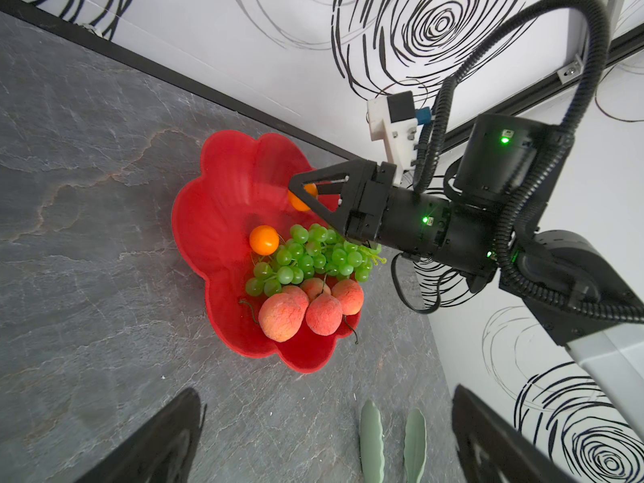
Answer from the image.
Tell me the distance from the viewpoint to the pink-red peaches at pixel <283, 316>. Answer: ~249 millimetres
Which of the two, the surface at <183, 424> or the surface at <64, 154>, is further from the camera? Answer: the surface at <64, 154>
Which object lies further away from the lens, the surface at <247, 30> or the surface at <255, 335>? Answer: the surface at <247, 30>
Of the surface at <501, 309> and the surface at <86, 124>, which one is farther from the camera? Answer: the surface at <501, 309>
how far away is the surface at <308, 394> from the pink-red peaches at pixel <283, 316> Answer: ~127 millimetres
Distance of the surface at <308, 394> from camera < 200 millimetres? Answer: no
